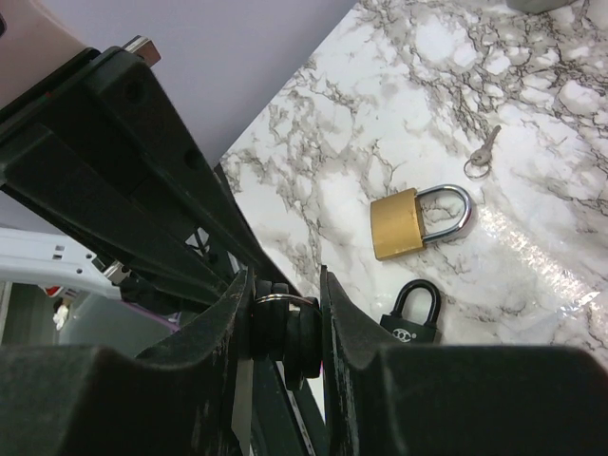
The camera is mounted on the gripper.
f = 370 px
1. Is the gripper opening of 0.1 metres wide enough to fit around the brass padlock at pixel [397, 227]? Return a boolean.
True
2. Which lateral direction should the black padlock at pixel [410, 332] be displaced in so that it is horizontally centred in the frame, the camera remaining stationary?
Left.
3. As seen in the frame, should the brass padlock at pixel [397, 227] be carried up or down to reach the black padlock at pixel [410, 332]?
Down.
